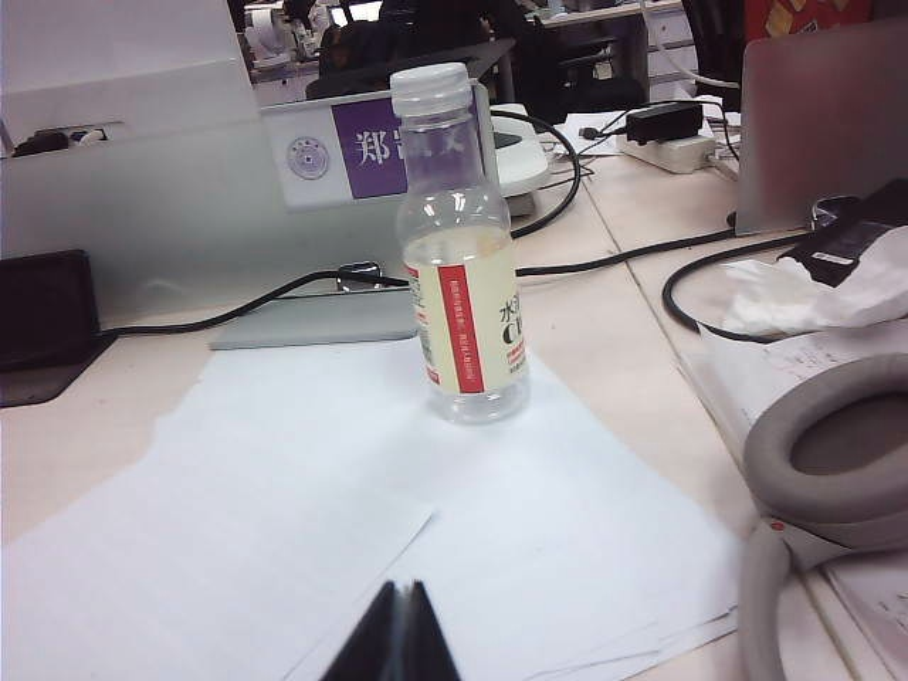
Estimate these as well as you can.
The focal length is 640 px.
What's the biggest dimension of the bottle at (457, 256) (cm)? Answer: about 20.0cm
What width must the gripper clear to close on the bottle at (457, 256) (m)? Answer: about 0.061m
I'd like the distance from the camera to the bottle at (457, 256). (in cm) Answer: about 34.5cm
